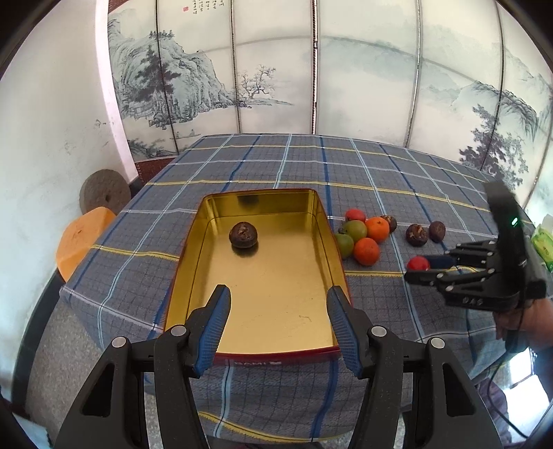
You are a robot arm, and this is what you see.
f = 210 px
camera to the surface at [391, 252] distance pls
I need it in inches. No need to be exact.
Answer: About 11in
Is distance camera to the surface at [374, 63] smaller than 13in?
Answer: Nope
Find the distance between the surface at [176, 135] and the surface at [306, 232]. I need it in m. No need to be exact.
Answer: About 1.38m
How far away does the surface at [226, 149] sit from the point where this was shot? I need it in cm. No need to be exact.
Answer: About 59cm
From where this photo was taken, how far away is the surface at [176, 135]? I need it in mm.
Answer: About 1252mm
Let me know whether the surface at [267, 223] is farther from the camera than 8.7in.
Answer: Yep
